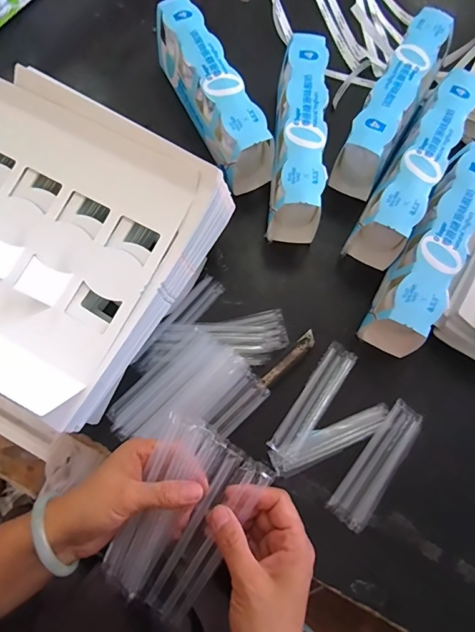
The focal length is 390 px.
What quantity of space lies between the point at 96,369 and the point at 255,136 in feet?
1.108

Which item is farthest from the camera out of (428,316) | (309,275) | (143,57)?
(143,57)

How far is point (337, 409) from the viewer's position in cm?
48.7

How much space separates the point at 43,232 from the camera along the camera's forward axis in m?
0.439

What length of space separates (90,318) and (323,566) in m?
0.443

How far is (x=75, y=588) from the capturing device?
14.72 inches

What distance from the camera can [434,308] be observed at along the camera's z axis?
1.422 ft

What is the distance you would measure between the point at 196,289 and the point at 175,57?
0.340 metres

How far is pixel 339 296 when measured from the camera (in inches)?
21.16

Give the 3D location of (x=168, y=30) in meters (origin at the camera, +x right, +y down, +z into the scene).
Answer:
(-0.096, -0.399, 0.550)

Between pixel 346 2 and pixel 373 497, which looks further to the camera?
pixel 346 2

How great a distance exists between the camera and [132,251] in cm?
43.2

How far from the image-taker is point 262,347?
0.513 metres

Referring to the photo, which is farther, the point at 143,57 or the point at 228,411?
the point at 143,57

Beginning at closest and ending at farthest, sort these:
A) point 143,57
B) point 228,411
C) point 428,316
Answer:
1. point 428,316
2. point 228,411
3. point 143,57

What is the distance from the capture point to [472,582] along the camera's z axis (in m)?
0.440

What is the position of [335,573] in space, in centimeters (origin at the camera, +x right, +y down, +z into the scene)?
(12.8, 33.5, 51.4)

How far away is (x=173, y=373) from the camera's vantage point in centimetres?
46.9

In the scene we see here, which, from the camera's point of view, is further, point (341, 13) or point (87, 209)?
point (341, 13)

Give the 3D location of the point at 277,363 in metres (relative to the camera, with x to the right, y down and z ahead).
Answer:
(0.051, 0.060, 0.505)

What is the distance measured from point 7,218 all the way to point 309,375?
400mm

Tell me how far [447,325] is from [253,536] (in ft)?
1.115

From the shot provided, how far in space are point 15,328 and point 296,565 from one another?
0.350 metres
